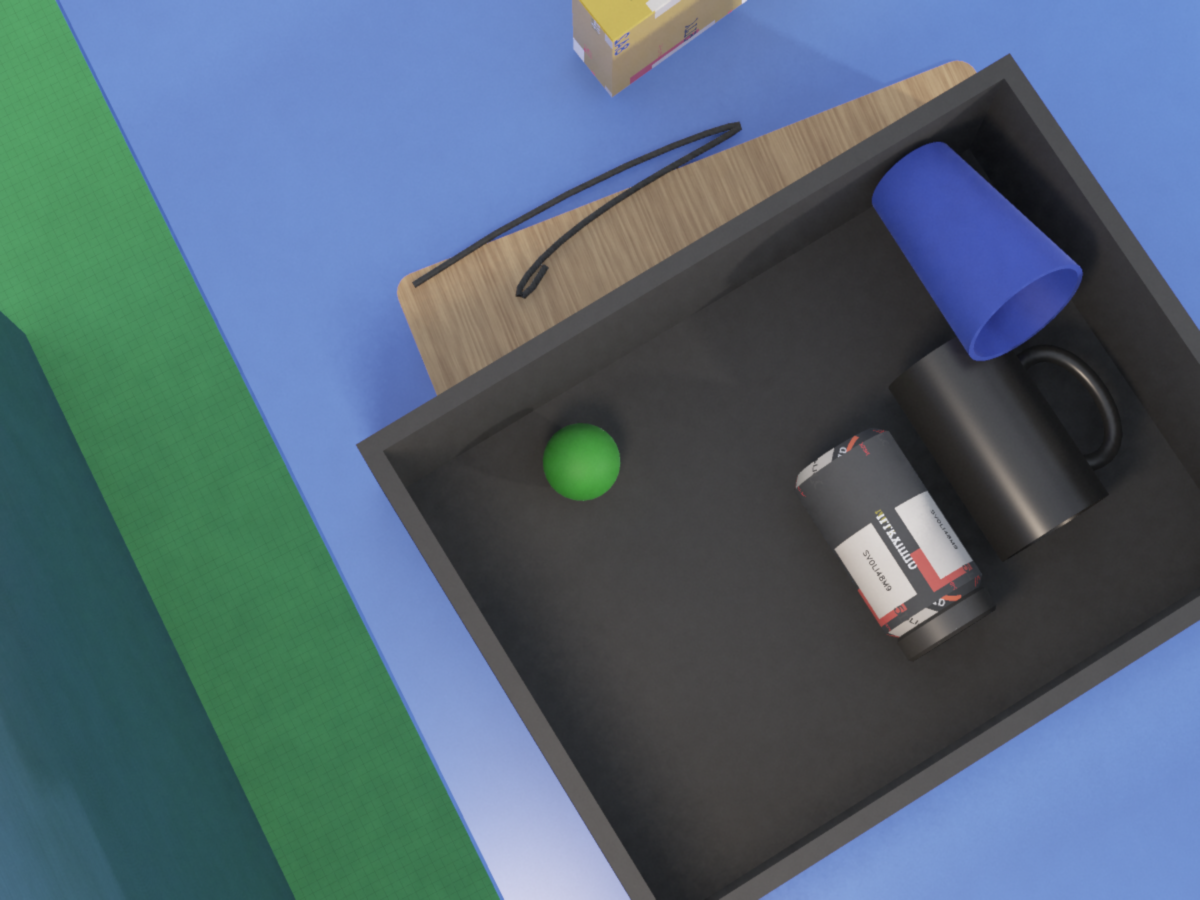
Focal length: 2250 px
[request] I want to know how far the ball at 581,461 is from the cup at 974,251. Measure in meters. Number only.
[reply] 0.24
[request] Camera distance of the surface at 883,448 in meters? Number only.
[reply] 1.21
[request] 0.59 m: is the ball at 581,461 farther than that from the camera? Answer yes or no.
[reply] Yes.
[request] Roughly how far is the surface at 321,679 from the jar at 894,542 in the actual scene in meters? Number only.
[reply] 1.00
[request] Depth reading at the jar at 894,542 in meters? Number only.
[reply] 1.20
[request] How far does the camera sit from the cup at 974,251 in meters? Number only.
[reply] 1.16
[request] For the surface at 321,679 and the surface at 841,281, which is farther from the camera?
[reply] surface at 321,679
